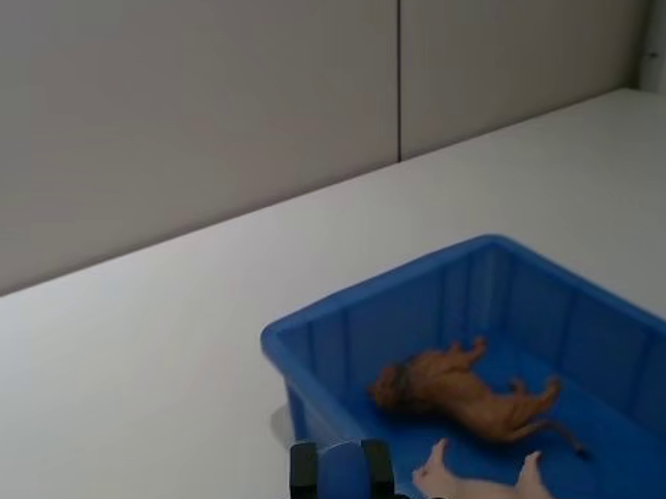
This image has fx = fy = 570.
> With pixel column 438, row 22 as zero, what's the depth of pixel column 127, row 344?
Approx. -8.8 inches
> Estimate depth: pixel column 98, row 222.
Approx. 19.1 inches
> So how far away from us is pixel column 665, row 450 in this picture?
Approx. 11.8 inches
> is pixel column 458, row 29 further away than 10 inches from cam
Yes
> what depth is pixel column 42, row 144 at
Approx. 17.1 inches
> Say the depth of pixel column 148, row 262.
Approx. 19.2 inches
